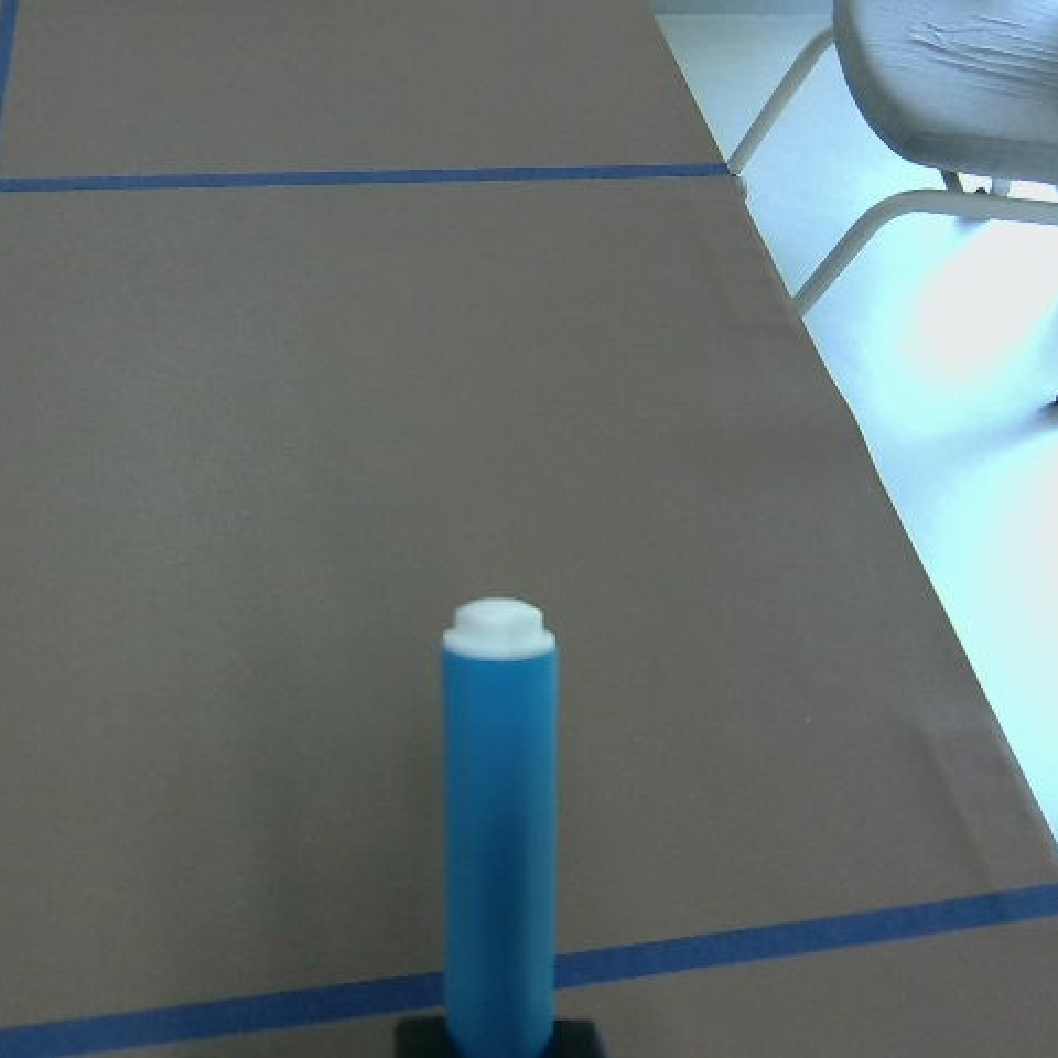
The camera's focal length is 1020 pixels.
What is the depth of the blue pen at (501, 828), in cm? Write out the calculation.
Physical size ≈ 2.1 cm
Edges: (446, 828), (554, 828)
Apparent size = 554 − 446 = 108 px
Distance from the camera = focal length × physical size / apparent size = 1020 × 2.1 / 108 = 19.8 cm
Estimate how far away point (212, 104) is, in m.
0.568
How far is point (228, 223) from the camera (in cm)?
51.4
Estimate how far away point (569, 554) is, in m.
0.418
